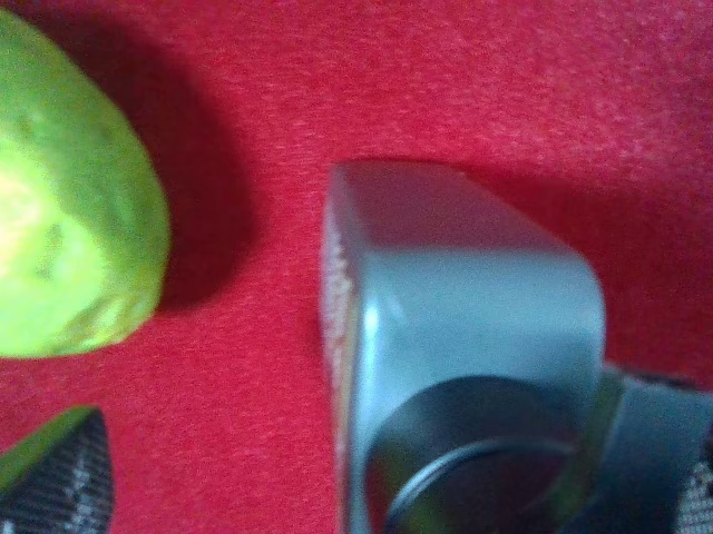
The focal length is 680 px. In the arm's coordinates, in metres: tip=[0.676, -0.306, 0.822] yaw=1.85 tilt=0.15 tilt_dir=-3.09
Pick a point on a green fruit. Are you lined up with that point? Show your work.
Green fruit: pixel (67, 200)
Spot straight below the gripper: (373, 436)
Gap right in the image ~ -0.057 m
Gap up in the image ~ 0.038 m
Image right, in the arm's axes = (cos(yaw), sin(yaw)) = (cos(1.85), sin(1.85)) = (-0.276, 0.961)
Image up, in the arm's axes = (-sin(yaw), cos(yaw)) = (-0.961, -0.276)
Move = gap right * image right + gap up * image up = -0.057 * (-0.276, 0.961) + 0.038 * (-0.961, -0.276) = (-0.021, -0.065) m
Goal = tip + move = (0.676, -0.306) + (-0.021, -0.065) = (0.655, -0.371) m
Length of the move = sqrt((-0.021)**2 + (-0.065)**2) = 0.068 m
Lined up (within 0.02 m)? 0.068 >= 0.02, so no
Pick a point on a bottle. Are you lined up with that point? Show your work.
Bottle: pixel (468, 312)
Spot straight below the gripper: (373, 436)
Gap right in the image ~ 0.011 m
Gap up in the image ~ 0.030 m
Image right, in the arm's axes = (cos(yaw), sin(yaw)) = (cos(1.85), sin(1.85)) = (-0.276, 0.961)
Image up, in the arm's axes = (-sin(yaw), cos(yaw)) = (-0.961, -0.276)
Move = gap right * image right + gap up * image up = 0.011 * (-0.276, 0.961) + 0.030 * (-0.961, -0.276) = (-0.032, 0.002) m
Goal = tip + move = (0.676, -0.306) + (-0.032, 0.002) = (0.644, -0.304) m
Length of the move = sqrt((-0.032)**2 + 0.002**2) = 0.032 m
Lined up (within 0.02 m)? 0.032 >= 0.02, so no
